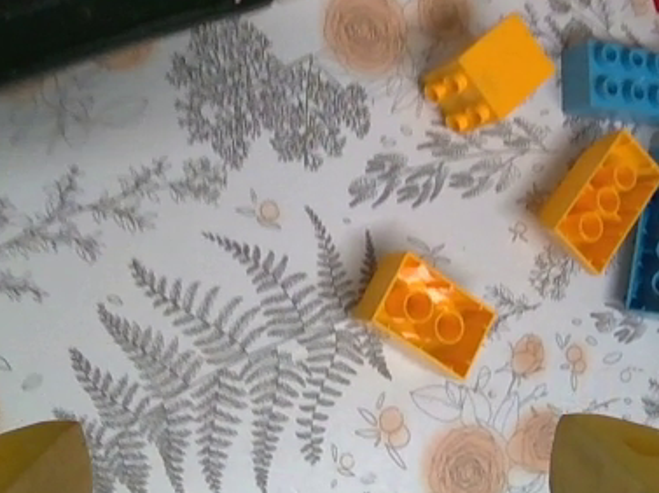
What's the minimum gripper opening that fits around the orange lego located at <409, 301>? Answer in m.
Around 0.030 meters, I'd say.
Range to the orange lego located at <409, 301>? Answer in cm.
27.1 centimeters or so.
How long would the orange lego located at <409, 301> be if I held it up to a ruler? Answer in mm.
My estimate is 51 millimeters.
